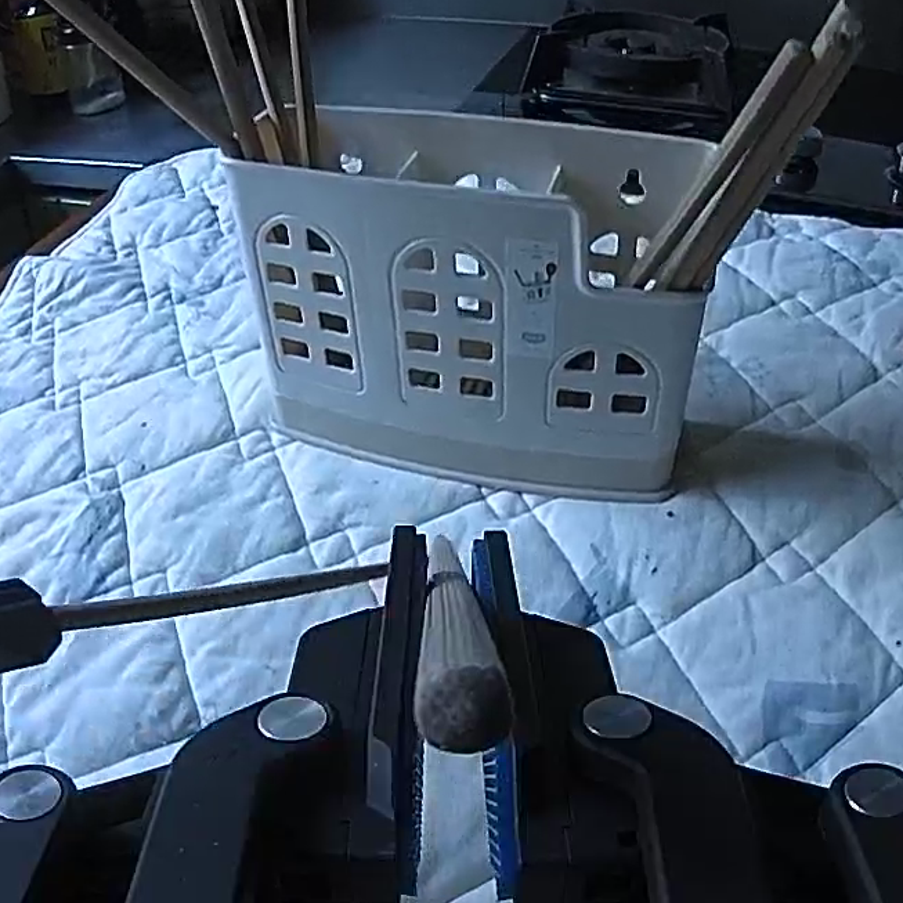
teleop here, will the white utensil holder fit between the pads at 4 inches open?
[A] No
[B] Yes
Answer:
A
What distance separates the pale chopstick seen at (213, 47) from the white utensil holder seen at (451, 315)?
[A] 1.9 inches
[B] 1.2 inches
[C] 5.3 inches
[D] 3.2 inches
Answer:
C
